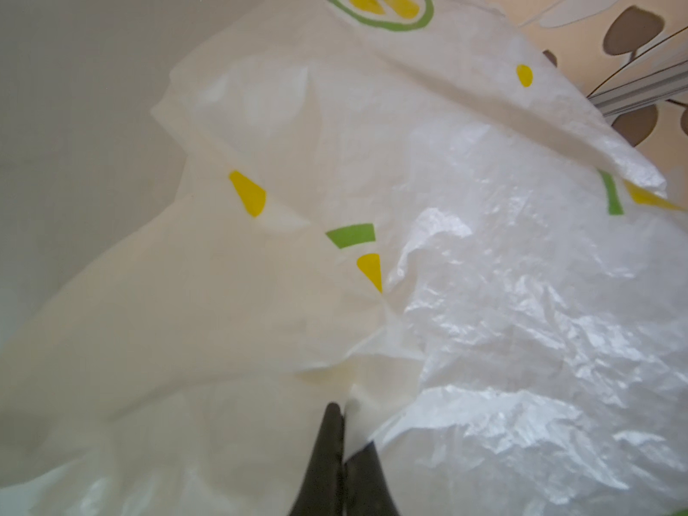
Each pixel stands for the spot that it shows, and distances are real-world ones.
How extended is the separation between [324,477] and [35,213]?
0.511 ft

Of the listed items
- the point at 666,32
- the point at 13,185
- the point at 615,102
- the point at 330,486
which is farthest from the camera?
the point at 615,102

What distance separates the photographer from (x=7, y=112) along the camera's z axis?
0.121 metres

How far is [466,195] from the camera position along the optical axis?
0.448 feet

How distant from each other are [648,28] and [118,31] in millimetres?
541

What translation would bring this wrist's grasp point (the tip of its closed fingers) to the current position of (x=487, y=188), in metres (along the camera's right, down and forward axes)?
(0.069, -0.082, 0.044)

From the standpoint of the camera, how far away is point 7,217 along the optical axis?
0.396 ft

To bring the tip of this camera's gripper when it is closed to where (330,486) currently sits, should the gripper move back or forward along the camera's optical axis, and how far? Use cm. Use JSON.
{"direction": "back", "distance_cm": 3.1}

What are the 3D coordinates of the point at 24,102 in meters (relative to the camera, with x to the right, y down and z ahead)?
(-0.136, -0.062, 0.124)

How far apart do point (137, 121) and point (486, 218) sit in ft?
0.586

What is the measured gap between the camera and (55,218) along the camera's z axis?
129 mm

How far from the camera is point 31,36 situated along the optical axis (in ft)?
0.413

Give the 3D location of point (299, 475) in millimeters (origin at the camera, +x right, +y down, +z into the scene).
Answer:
(-21, 97, 137)

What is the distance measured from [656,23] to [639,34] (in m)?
0.016

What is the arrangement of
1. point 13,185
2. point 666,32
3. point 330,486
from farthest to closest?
point 666,32
point 13,185
point 330,486

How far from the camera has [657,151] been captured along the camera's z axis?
472mm

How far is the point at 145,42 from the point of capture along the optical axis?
0.149 metres

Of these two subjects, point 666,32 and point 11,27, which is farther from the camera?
point 666,32

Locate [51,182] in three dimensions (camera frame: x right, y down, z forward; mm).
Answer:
(-129, -31, 128)

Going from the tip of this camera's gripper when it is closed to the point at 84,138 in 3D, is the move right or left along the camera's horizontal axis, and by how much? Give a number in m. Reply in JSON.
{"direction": "left", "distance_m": 0.121}

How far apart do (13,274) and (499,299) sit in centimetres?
21.3

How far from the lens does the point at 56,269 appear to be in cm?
12.9

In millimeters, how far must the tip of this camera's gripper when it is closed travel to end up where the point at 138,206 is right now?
138

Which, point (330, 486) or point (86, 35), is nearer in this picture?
point (330, 486)

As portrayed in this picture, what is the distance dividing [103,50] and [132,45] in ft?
0.043

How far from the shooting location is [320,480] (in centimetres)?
6.4

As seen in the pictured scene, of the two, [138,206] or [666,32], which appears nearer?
[138,206]
